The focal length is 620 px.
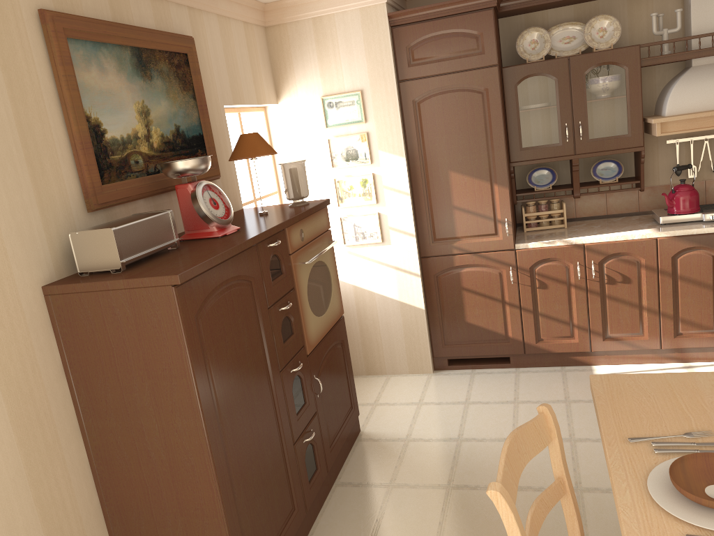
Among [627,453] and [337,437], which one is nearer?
[627,453]

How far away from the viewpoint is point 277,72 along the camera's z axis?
12.9ft

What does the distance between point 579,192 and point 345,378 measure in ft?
6.51

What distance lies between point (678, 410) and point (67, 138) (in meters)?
2.15

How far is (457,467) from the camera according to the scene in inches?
120

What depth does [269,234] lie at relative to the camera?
8.17ft

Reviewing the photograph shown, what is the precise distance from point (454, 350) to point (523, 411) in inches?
29.6

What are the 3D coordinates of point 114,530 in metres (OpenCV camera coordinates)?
(-0.85, 0.92, 2.18)

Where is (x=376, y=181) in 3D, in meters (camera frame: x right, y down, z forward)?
(0.13, -0.55, 3.95)

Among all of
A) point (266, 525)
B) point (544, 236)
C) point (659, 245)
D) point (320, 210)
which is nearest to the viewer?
point (266, 525)

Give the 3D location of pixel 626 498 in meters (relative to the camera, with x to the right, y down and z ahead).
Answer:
(0.62, 0.53, 1.43)

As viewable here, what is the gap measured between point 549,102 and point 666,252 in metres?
1.16

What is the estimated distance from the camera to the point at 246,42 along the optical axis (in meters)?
3.60

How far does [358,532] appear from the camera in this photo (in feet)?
8.77

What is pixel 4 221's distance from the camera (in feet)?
6.14

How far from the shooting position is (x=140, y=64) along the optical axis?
2560 millimetres

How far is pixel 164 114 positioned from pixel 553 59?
2.41 metres

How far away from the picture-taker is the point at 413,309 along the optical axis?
411 centimetres

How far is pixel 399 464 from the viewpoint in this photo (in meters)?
3.15

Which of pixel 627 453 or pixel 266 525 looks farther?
pixel 266 525

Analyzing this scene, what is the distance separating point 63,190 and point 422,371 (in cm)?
272

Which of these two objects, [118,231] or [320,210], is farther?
[320,210]

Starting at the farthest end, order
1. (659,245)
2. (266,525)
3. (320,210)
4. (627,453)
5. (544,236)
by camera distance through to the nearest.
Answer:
1. (544,236)
2. (659,245)
3. (320,210)
4. (266,525)
5. (627,453)
